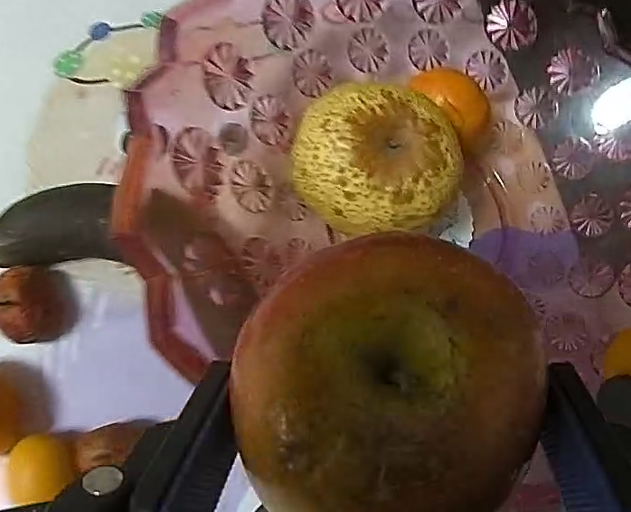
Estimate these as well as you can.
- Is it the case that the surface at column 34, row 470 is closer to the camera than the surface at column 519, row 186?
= yes
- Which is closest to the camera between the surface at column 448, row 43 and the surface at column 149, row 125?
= surface at column 149, row 125
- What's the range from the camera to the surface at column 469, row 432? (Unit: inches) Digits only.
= 3.3
